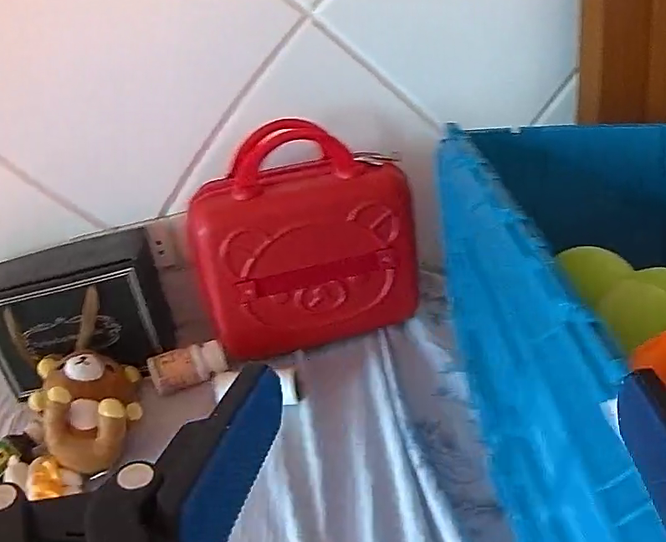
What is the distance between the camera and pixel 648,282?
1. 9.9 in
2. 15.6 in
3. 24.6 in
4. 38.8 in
2
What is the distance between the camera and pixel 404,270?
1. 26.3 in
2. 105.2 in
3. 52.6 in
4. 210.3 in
1
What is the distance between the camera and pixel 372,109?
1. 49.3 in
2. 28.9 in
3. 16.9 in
2
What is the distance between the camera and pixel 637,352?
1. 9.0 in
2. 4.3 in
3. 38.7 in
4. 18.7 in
1
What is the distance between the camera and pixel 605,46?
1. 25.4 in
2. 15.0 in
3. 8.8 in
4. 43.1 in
1
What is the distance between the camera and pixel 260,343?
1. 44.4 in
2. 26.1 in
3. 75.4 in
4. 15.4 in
2
